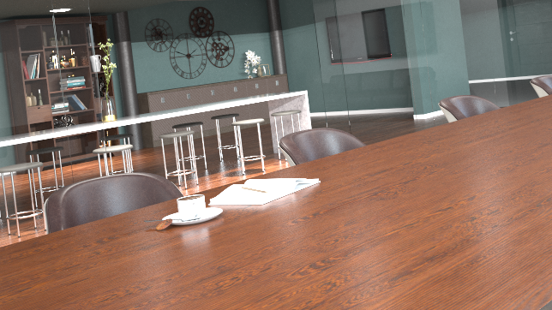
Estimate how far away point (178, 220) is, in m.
1.82
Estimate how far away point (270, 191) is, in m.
2.11
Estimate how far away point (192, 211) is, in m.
1.83
